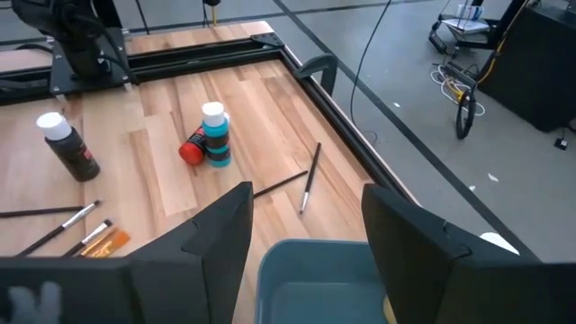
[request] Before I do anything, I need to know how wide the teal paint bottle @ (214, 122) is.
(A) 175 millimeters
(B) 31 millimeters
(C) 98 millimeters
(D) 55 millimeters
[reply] B
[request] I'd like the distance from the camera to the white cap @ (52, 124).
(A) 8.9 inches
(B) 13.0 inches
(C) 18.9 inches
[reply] B
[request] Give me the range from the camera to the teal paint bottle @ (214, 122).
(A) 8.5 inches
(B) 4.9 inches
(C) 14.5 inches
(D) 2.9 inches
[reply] C
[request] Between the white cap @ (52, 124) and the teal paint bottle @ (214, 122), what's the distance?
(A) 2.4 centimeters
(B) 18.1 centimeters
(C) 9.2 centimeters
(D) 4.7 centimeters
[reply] B
